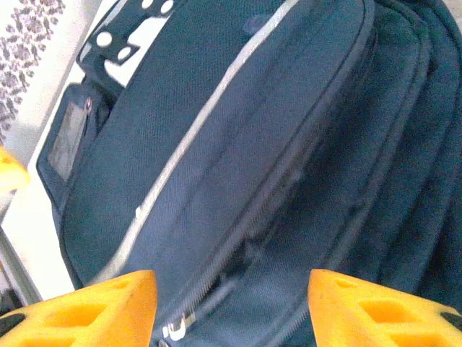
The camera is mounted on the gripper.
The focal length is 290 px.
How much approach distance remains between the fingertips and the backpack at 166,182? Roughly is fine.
7 cm

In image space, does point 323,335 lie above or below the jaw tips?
below

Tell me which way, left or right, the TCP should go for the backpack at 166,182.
left

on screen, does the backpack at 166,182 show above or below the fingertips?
above

